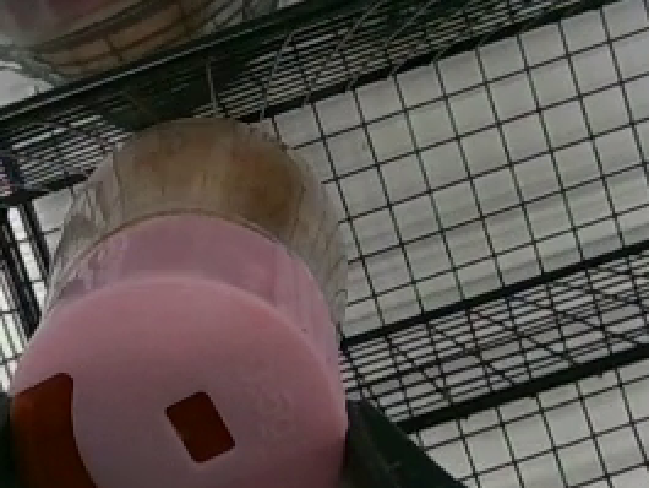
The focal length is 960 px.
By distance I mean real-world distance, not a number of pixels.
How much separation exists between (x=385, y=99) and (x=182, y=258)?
204mm

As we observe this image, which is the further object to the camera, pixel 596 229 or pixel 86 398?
pixel 596 229

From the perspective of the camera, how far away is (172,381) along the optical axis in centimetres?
12.7

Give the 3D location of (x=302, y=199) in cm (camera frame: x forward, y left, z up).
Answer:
(17.0, 0.4, 0.8)

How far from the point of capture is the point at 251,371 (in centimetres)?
12.8

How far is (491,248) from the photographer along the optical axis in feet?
1.08

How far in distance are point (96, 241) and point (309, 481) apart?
0.06 m

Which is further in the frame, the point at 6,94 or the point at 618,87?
the point at 618,87

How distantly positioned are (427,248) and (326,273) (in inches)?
6.76

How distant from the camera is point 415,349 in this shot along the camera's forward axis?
0.33 metres

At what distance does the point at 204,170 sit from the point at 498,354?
0.623 feet

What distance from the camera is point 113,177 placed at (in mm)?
162

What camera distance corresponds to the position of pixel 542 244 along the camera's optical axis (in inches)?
13.08

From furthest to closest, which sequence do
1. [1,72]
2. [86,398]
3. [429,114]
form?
[429,114]
[1,72]
[86,398]

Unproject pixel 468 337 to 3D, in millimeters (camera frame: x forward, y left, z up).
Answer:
(327, -48, -32)

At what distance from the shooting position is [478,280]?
0.33 meters

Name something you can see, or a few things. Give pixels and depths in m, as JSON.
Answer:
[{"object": "pink-capped jar", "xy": [182, 413], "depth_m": 0.129}]

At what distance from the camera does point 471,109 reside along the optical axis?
1.070 feet
